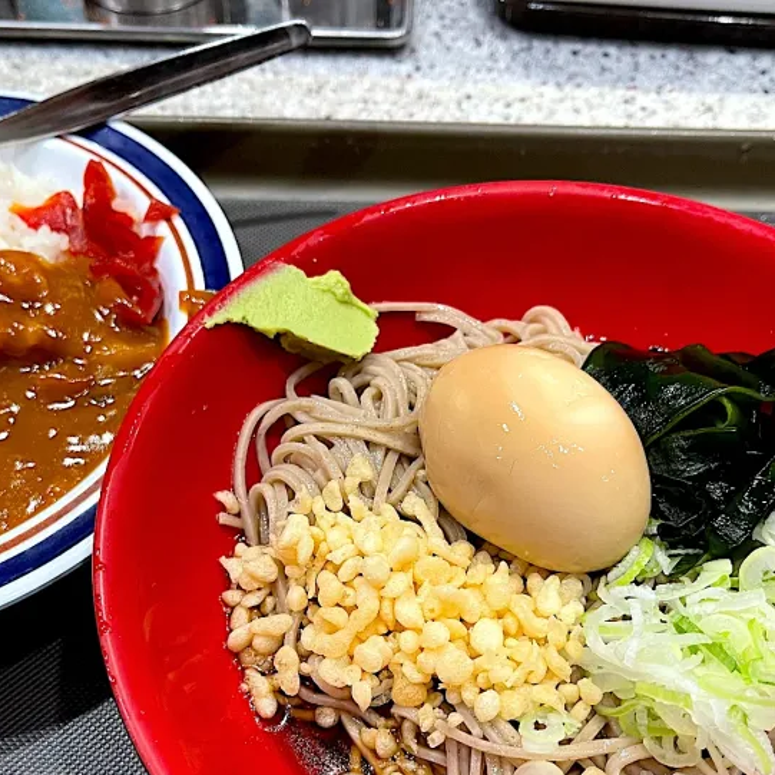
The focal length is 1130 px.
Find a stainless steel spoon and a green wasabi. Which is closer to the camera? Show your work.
Stainless steel spoon: pixel (25, 125), depth: about 32.3 cm
Green wasabi: pixel (305, 314), depth: about 25.4 cm
Depths: 25.4 < 32.3
Closer: green wasabi
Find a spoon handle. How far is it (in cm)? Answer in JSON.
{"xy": [133, 88], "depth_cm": 31.8}
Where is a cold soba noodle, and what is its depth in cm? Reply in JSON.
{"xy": [557, 672], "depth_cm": 22.5}
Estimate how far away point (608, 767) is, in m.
0.228
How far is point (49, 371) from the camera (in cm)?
28.4
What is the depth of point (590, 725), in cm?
23.0
